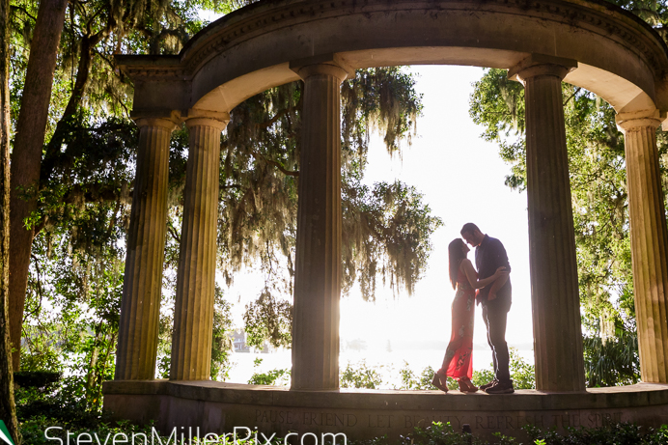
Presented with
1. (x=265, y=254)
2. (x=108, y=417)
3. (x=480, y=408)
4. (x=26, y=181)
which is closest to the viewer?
(x=480, y=408)

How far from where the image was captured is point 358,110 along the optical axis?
21896 mm

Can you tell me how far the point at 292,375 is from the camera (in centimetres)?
1099

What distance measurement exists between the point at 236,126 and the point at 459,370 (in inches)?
488

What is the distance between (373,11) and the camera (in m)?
11.2

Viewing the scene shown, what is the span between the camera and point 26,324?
78.0ft

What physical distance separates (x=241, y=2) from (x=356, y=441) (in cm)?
1627

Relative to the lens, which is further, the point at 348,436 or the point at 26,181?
the point at 26,181

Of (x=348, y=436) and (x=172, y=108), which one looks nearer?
(x=348, y=436)

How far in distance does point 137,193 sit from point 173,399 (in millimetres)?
4332

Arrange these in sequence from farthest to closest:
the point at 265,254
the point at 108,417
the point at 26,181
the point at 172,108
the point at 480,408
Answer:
the point at 265,254, the point at 26,181, the point at 172,108, the point at 108,417, the point at 480,408

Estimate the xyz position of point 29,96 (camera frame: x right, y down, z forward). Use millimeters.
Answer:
(-7874, -3300, 17222)

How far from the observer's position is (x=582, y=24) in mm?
11330

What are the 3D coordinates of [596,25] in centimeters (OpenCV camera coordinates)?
(486, -365, 1142)

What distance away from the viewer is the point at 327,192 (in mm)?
11331

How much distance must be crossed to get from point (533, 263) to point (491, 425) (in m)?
2.82

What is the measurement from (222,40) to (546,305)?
26.2 feet

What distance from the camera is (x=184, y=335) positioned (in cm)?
1333

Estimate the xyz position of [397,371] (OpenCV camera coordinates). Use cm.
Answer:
(219, 509, 2207)

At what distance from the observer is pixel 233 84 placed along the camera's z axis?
42.4ft

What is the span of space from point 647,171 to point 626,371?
16534 mm

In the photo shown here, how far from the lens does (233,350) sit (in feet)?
81.5
